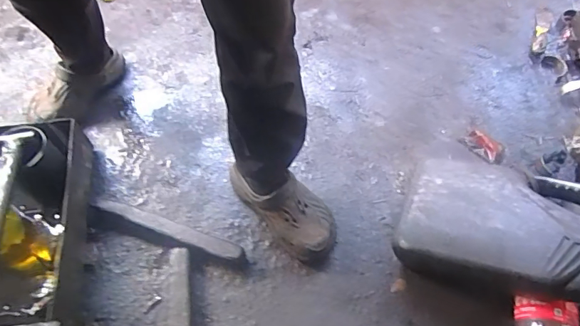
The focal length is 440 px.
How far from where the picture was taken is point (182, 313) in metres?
0.759

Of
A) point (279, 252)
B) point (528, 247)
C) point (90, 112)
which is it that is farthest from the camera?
point (90, 112)

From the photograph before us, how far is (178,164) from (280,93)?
1.290 feet

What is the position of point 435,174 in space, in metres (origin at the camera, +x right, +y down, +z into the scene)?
(0.265, 0.021, 0.797)

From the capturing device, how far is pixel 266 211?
82.5 cm

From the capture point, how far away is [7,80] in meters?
1.078

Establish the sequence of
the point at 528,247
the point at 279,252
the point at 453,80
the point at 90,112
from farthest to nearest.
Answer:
the point at 453,80, the point at 90,112, the point at 279,252, the point at 528,247

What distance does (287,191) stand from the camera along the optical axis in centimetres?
82.6

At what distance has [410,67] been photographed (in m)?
1.093

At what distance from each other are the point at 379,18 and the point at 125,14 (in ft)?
2.248

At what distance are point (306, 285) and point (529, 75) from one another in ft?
2.487

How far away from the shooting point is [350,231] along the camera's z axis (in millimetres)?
867

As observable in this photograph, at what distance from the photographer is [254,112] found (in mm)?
690

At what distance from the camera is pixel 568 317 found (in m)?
0.693

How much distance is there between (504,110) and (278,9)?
0.710 meters

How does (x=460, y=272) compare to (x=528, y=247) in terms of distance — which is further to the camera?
(x=460, y=272)

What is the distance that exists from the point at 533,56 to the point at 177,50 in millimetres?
907

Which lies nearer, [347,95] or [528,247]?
[528,247]

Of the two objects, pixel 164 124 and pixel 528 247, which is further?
pixel 164 124

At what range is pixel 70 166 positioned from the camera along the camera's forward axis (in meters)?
0.832

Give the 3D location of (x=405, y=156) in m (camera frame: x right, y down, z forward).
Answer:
(0.253, -0.013, 0.954)

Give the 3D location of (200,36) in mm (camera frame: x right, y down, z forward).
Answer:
(-236, -333, 1149)

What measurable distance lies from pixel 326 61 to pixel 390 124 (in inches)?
9.30
